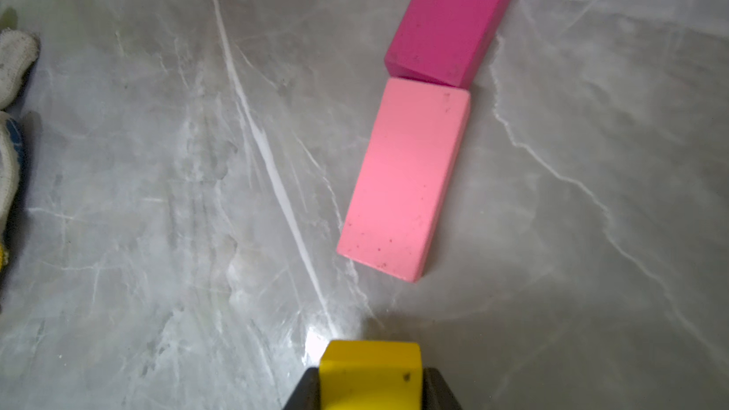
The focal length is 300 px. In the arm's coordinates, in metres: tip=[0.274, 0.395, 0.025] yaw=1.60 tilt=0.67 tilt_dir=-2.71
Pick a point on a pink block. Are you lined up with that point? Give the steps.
Pink block: at (405, 179)
Going straight down, the gripper lands at: (373, 384)
Offset right in the image ≈ 0.012 m
Offset up in the image ≈ 0.061 m
Image right, in the arm's axes = (cos(yaw), sin(yaw)) = (cos(1.60), sin(1.60)) = (-0.029, 1.000)
Image up, in the arm's axes = (-sin(yaw), cos(yaw)) = (-1.000, -0.029)
Move = offset right × image right + offset up × image up = 0.012 × (-0.029, 1.000) + 0.061 × (-1.000, -0.029) = (-0.061, 0.010) m
Goal = tip + move = (0.274, 0.395) + (-0.061, 0.010) = (0.213, 0.405) m
Length of the move = √((-0.061)² + 0.010²) = 0.062 m
Lined up (within 0.02 m)? 0.062 ≥ 0.02, so no
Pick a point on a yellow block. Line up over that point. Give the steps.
Yellow block: at (371, 409)
Going straight down, the gripper lands at: (373, 384)
Offset right in the image ≈ 0.003 m
Offset up in the image ≈ -0.003 m
Image right, in the arm's axes = (cos(yaw), sin(yaw)) = (cos(1.60), sin(1.60)) = (-0.029, 1.000)
Image up, in the arm's axes = (-sin(yaw), cos(yaw)) = (-1.000, -0.029)
Move = offset right × image right + offset up × image up = 0.003 × (-0.029, 1.000) + (-0.003) × (-1.000, -0.029) = (0.003, 0.003) m
Goal = tip + move = (0.274, 0.395) + (0.003, 0.003) = (0.277, 0.398) m
Length of the move = √(0.003² + 0.003²) = 0.004 m
Lined up before the move (within 0.02 m)? 0.004 < 0.02, so yes
